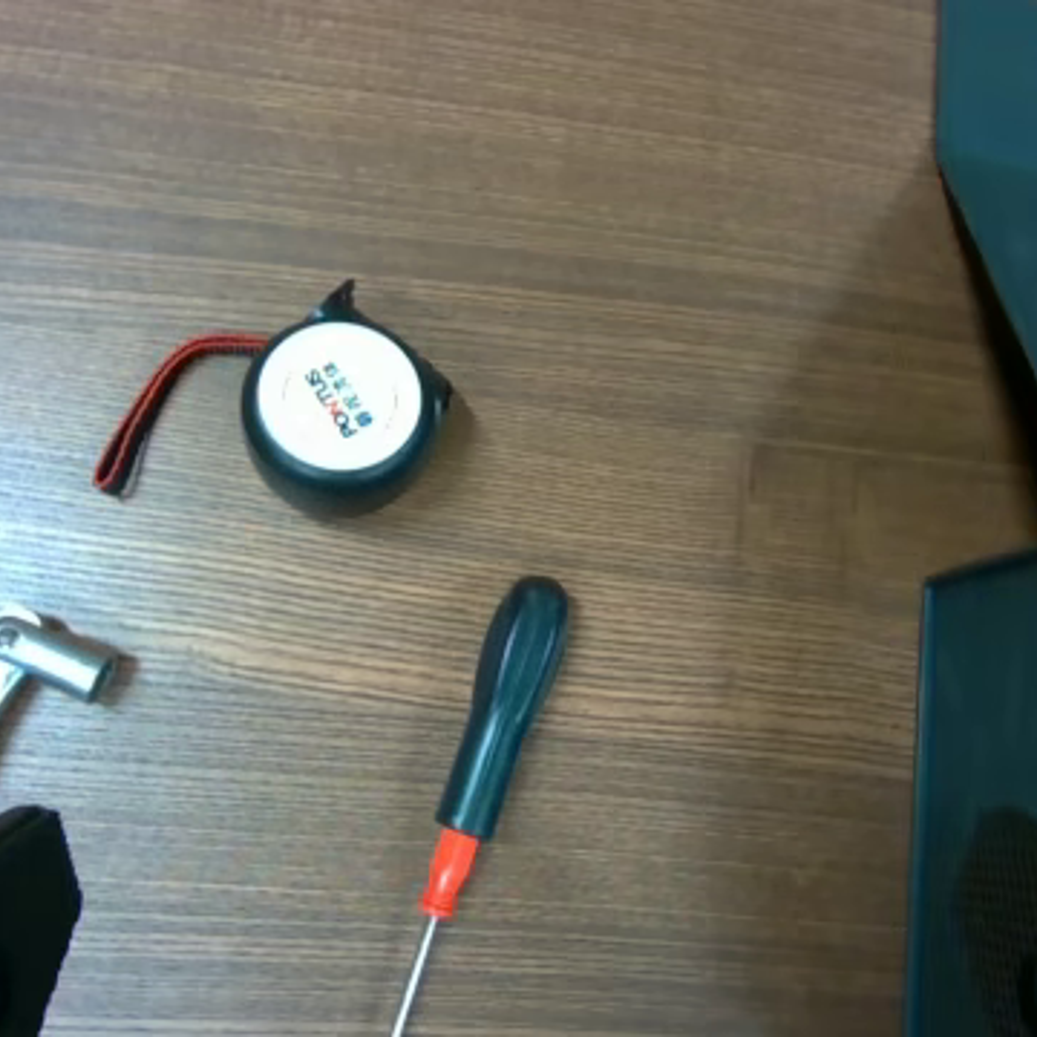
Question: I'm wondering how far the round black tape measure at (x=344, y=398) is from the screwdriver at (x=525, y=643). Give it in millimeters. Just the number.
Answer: 85

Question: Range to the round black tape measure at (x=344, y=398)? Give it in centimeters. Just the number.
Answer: 25.6

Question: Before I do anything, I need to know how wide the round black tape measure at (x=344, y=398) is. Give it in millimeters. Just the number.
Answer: 53

